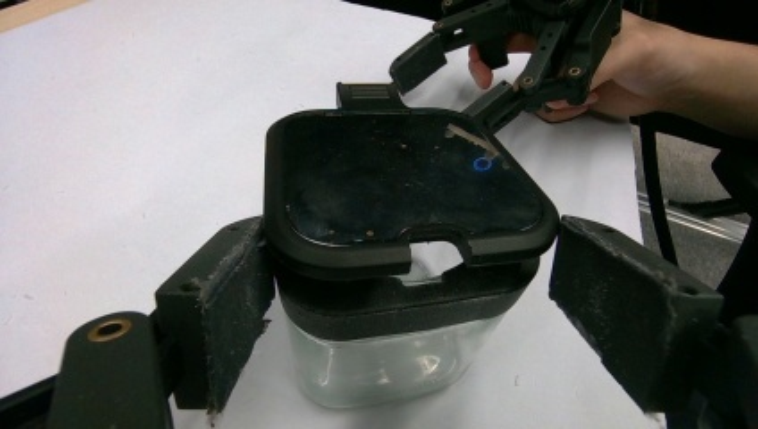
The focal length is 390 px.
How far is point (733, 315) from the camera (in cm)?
34.7
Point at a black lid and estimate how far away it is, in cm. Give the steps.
Position in the image: (390, 176)
Edge pixels: (264, 191), (515, 164)
Apparent size = sqrt((515 - 264)^2 + (191 - 164)^2) = 252 px
Physical size ≈ 6.6 cm
Distance = focal length * physical size / apparent size = 390 * 6.6 / 252 = 10.2 cm
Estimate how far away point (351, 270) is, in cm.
8.1
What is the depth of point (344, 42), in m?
0.359
